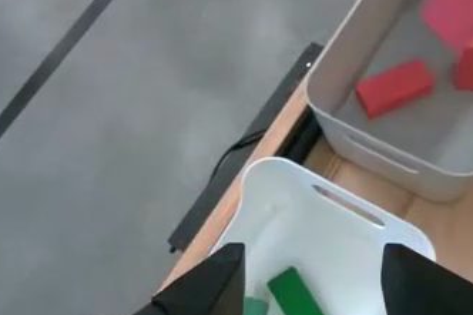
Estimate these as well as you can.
Does nudging the red block at (401, 83) on its right side, as the camera sees it, move it closer or farther, relative to the green bar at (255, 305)? Answer in JSON.

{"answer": "closer"}

For a loop over y counting down from height-1 in top-left-origin pixel coordinates, which is reached first, the red block at (401, 83) or the green bar? Answer in JSON.

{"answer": "the green bar"}

If you traced a finger across the picture starting from its left side, would it hit the green bar after the red block at (401, 83)? Answer in JSON.

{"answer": "no"}

